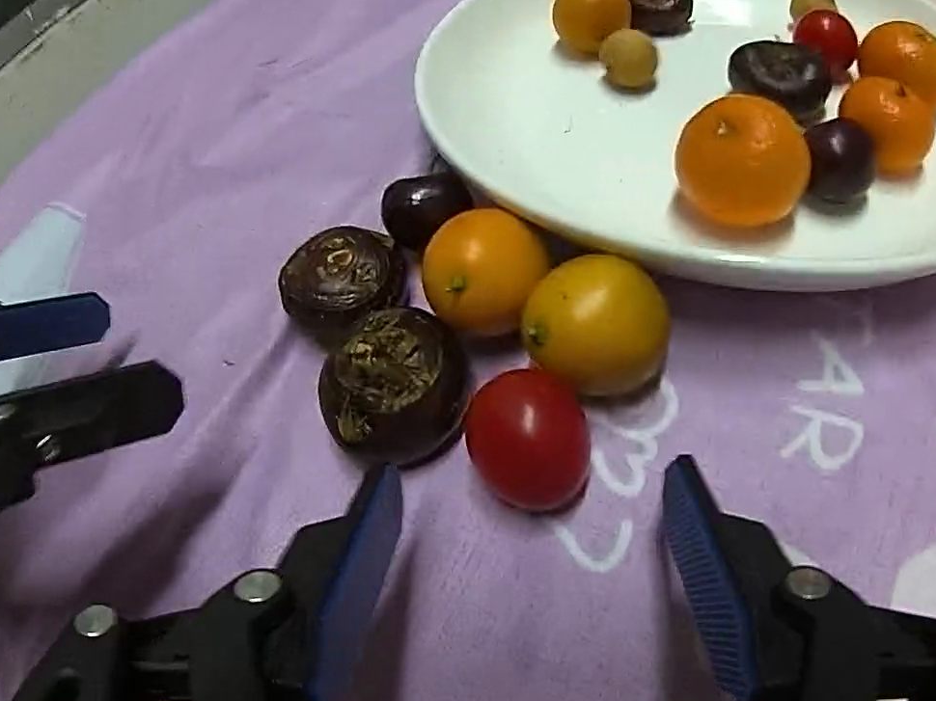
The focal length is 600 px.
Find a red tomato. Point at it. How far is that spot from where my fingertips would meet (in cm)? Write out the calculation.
Where the fingertips would meet: at (541, 484), depth ~ 12.9 cm
Red tomato: at (525, 423), depth ~ 13.1 cm
Forward = object depth - fingertip depth = 13.1 - 12.9 = 0.2 cm
Right of the fingertips ~ -0.4 cm
Down from the fingertips ~ -1.3 cm
Straight-line distance = sqrt(forward**2 + right**2 + down**2) = sqrt(0.2**2 + (-0.4)**2 + (-1.3)**2) = 1.4 cm
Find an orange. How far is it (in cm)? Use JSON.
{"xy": [739, 162], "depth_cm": 15.7}
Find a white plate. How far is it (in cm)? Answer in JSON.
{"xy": [525, 119], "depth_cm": 23.0}
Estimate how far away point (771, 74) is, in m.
0.200
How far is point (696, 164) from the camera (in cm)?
16.6
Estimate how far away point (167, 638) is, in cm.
6.6
